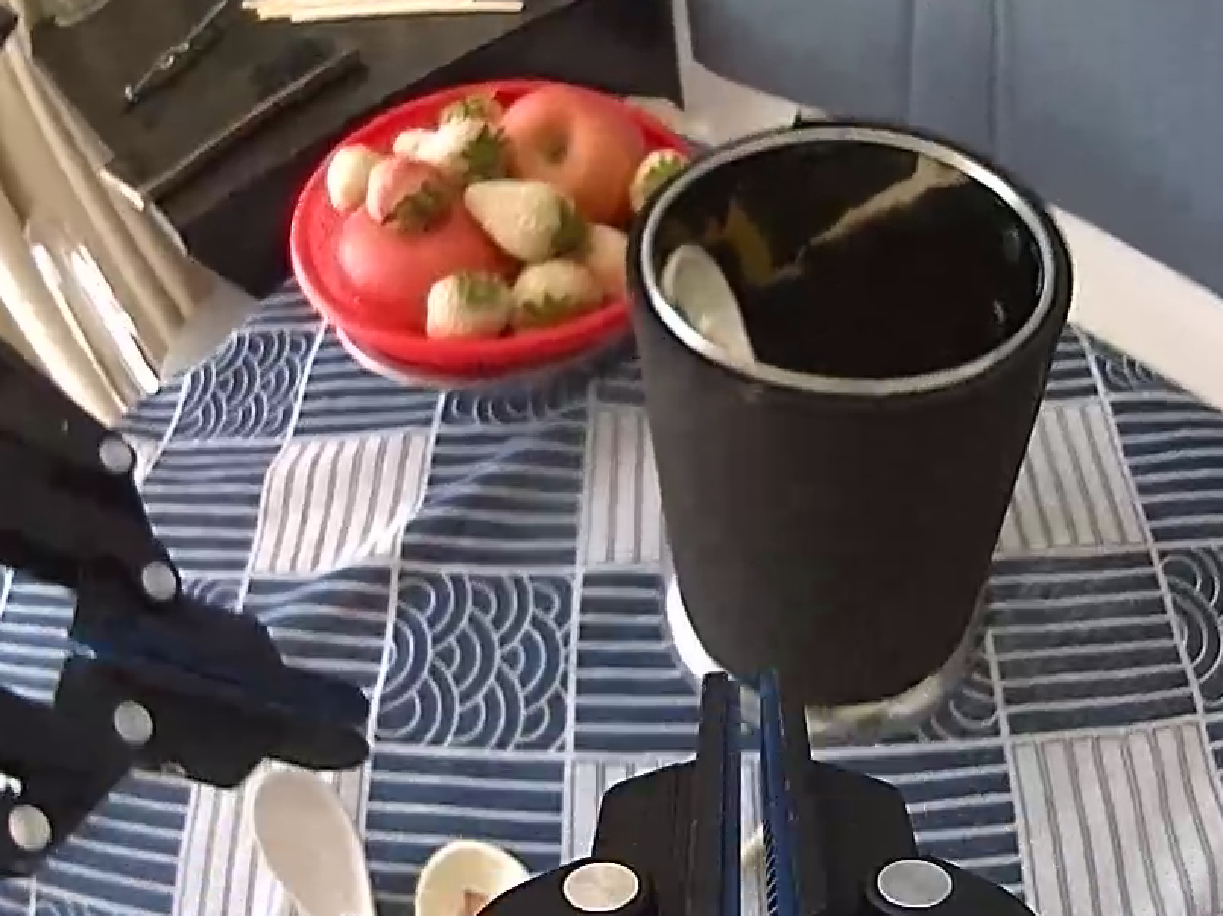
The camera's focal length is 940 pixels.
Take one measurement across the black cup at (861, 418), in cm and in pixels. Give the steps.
Physical span ≈ 9.4 cm
Edges: (638, 351), (1018, 466)
Span in pixels = √((1018 - 638)² + (466 - 351)²) = 397 px
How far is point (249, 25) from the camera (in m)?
0.562
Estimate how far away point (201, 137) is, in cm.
45.6
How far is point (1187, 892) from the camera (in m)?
0.255
